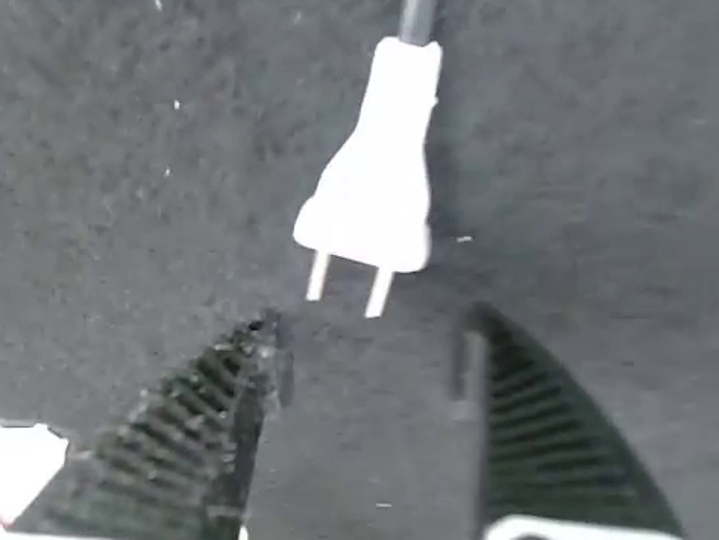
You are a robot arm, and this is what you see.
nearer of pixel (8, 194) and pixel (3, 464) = pixel (8, 194)
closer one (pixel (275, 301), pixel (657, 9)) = pixel (657, 9)
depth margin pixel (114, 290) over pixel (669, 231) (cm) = 3
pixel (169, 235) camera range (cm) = 14
